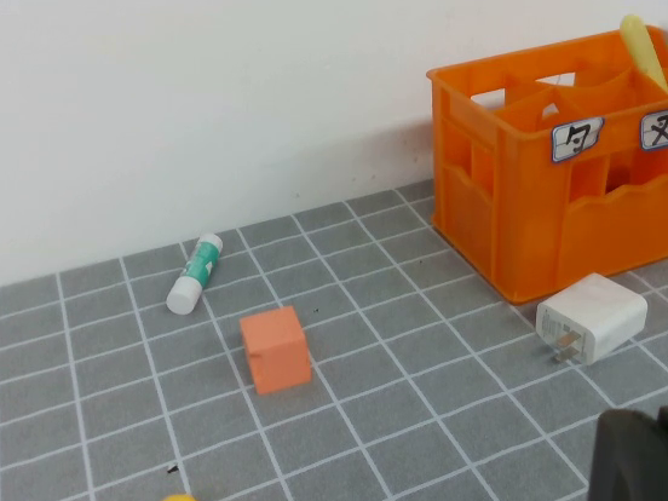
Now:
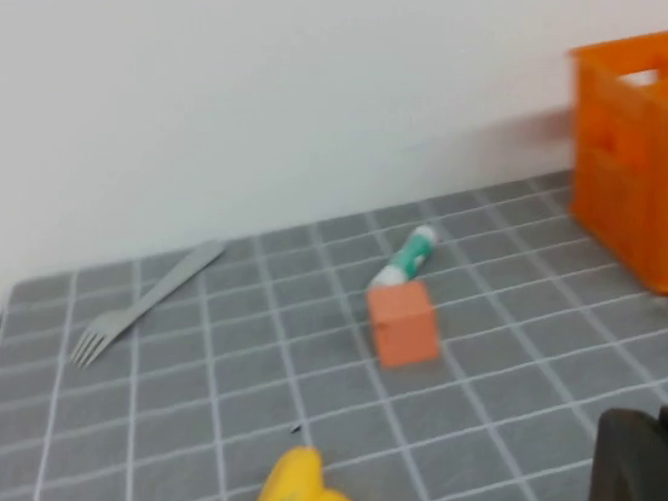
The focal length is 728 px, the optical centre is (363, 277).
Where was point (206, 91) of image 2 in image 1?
[57, 115]
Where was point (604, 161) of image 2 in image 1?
[459, 179]
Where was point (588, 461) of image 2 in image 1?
[453, 475]
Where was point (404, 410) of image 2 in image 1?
[280, 439]
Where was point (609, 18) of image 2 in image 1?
[459, 36]
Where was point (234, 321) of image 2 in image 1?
[102, 355]
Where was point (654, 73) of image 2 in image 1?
[503, 93]
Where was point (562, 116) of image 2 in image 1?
[421, 129]
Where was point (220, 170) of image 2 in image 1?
[78, 194]
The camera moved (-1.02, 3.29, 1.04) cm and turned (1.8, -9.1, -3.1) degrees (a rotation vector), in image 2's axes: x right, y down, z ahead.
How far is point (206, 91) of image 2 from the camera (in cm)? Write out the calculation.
Match in image 1: (57, 115)
Lens distortion: small
Corrected for the turn = (57, 115) rotated by (-1.8, 9.1, 3.1) degrees = (195, 134)
Disparity in y = 134 − 91 = 43 px
Pixels from centre = 134 − 277 = -143 px
Depth = (focal length × move down − pixels from centre × move ahead) / disparity = (728 × 3.29 − (-143) × 1.04) / 43 = (2395.12 − (-148.72)) / 43 = 2543.84 / 43 = 59.2 cm
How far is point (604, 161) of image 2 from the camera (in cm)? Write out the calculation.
Match in image 1: (459, 179)
Lens distortion: small
Corrected for the turn = (459, 179) rotated by (-1.8, 9.1, 3.1) degrees = (584, 208)
Disparity in y = 208 − 161 = 47 px
Pixels from centre = 208 − 277 = -69 px
Depth = (focal length × move down − pixels from centre × move ahead) / disparity = (728 × 3.29 − (-69) × 1.04) / 47 = (2395.12 − (-71.76)) / 47 = 2466.88 / 47 = 52.5 cm
